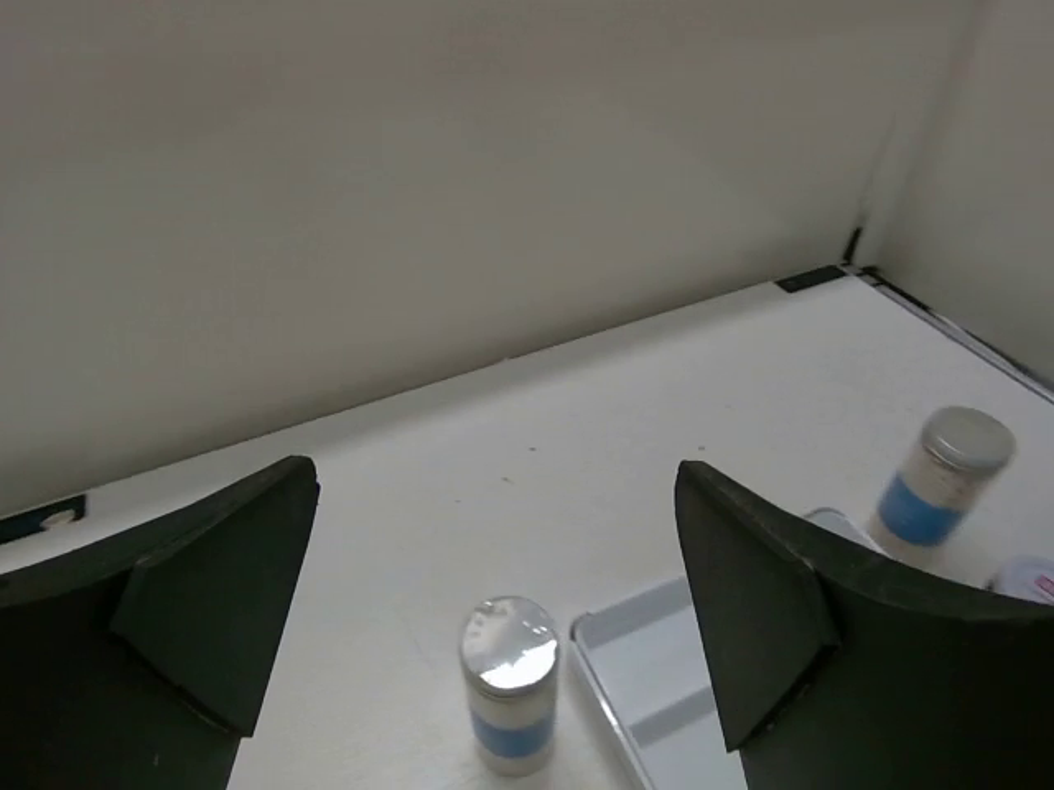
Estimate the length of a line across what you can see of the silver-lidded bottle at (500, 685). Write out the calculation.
Real size ≈ 5.1 cm
Endpoints: (466, 685), (555, 685)
Size in pixels = 555 − 466 = 89 px
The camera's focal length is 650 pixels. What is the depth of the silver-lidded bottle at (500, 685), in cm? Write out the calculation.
Depth = focal length × real size / size in pixels = 650 × 5.1 / 89 = 37.2 cm
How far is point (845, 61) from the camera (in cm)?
72.4
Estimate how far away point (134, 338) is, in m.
0.586
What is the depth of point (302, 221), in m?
0.582
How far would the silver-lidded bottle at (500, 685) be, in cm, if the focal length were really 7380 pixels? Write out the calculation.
Depth = focal length × real size / size in pixels = 7380 × 5.1 / 89 = 422.9 cm
